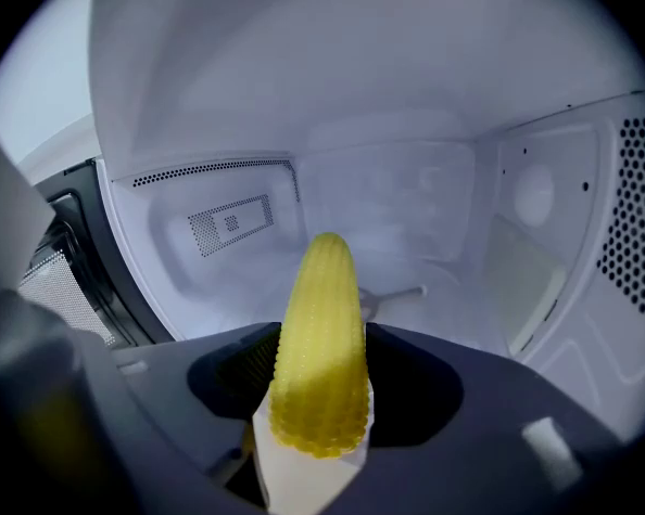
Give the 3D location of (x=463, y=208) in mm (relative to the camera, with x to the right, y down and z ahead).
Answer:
(192, -64, 175)

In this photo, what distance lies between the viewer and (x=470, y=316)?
124 millimetres

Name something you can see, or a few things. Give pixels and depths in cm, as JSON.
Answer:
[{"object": "corn", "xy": [319, 333], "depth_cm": 8.1}]

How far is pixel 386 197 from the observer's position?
0.234 m

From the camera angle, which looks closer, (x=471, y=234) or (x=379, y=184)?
(x=471, y=234)

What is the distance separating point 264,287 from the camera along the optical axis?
22.5 centimetres

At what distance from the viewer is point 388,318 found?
15.3 centimetres

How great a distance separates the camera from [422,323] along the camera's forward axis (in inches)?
5.41

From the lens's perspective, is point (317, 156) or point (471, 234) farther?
point (317, 156)

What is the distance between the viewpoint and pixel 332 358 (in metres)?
0.074

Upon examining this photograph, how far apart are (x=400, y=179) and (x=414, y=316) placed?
18.5 centimetres

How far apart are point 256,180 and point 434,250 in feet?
0.957

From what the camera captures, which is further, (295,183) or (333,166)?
(295,183)

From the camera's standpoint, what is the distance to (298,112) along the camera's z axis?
0.126 meters

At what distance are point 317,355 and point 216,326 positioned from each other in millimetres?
155

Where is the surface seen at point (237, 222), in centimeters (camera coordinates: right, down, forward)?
(-12.8, -5.1, 22.6)

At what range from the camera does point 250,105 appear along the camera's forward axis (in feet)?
0.322

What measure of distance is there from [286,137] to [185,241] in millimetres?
176
